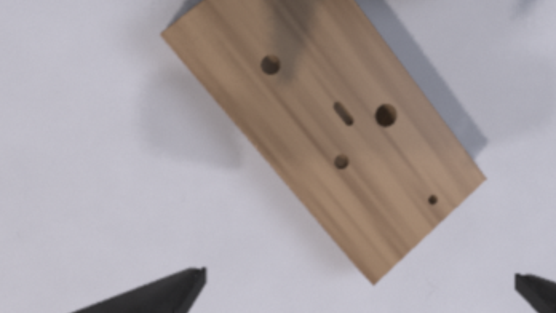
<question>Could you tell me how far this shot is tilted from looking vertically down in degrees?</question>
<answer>~14°</answer>
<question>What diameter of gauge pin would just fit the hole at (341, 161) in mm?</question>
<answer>~6 mm</answer>
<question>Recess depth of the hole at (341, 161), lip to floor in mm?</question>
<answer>~5 mm</answer>
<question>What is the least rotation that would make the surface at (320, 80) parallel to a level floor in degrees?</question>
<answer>~0°</answer>
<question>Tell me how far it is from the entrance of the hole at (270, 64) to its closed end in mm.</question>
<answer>~7 mm</answer>
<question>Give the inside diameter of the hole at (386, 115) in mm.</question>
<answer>~9 mm</answer>
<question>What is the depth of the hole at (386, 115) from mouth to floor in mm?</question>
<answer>~13 mm</answer>
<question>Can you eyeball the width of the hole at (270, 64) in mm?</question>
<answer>~8 mm</answer>
